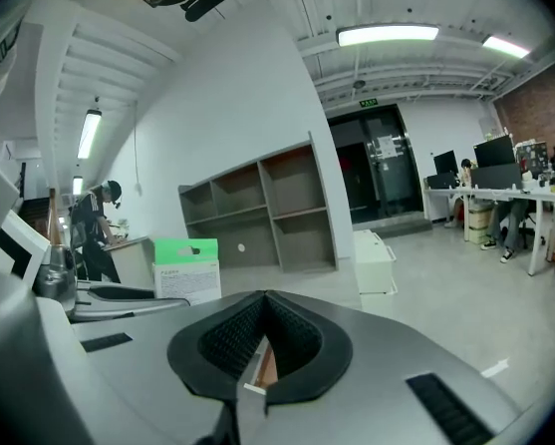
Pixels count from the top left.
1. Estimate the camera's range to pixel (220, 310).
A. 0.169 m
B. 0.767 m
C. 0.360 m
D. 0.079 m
D.
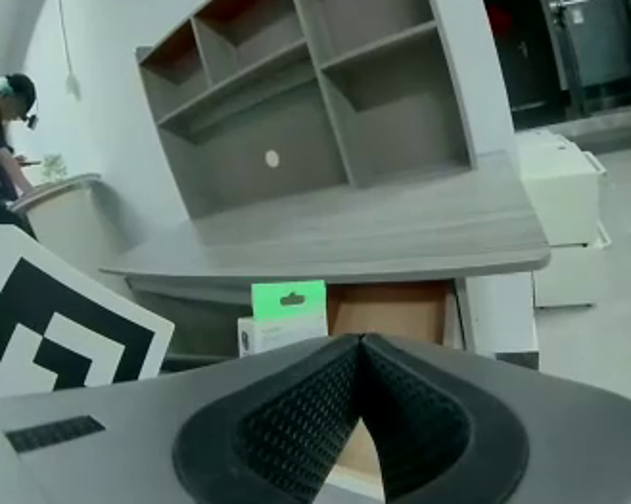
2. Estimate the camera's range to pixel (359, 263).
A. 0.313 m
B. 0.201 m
A.
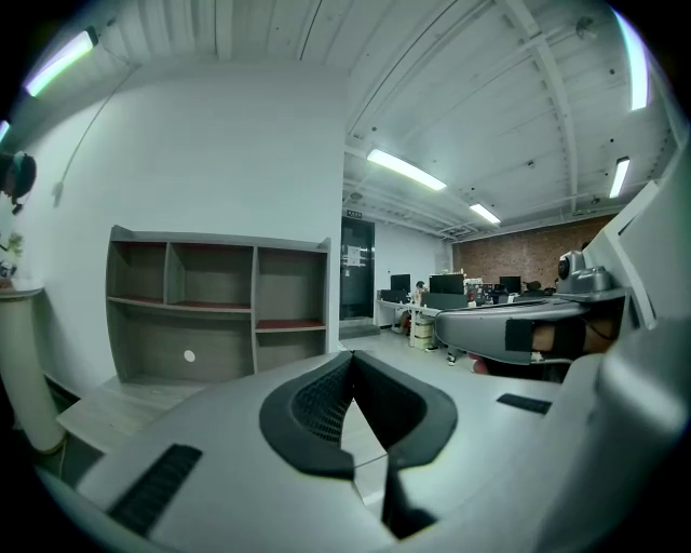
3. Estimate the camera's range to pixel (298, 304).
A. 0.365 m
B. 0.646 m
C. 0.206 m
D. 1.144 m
B.
